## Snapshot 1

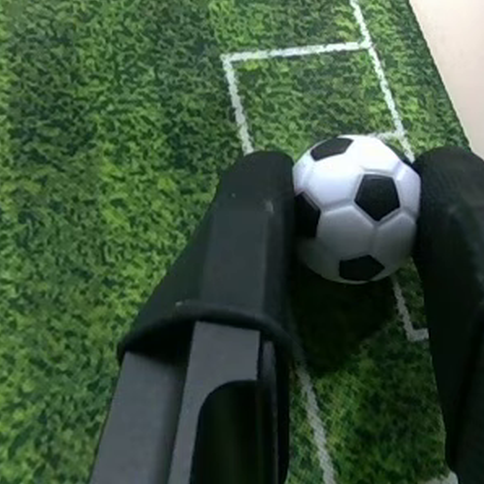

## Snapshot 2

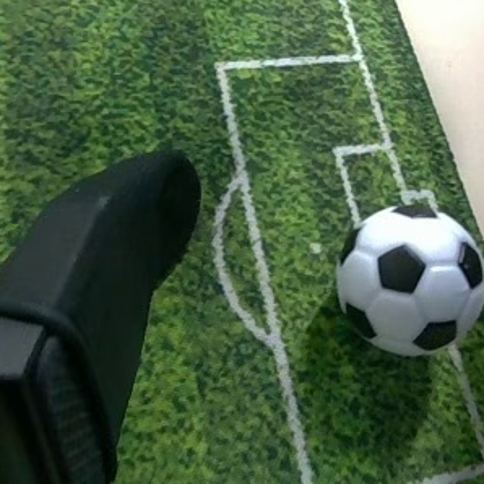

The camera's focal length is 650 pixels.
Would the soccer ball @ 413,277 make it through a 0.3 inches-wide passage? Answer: No
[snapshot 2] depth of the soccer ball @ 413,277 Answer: 3.4 inches
